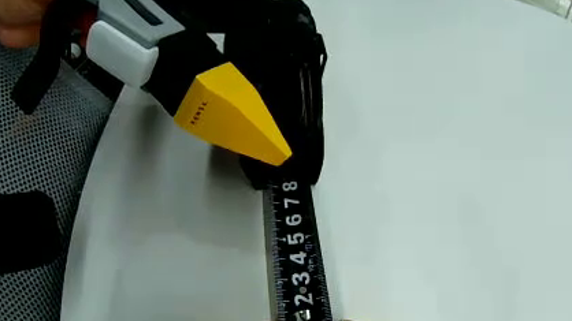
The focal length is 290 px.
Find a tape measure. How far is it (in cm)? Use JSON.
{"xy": [303, 313], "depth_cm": 11.0}
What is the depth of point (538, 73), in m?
0.24
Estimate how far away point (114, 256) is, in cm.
14.6
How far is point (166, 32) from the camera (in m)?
0.10
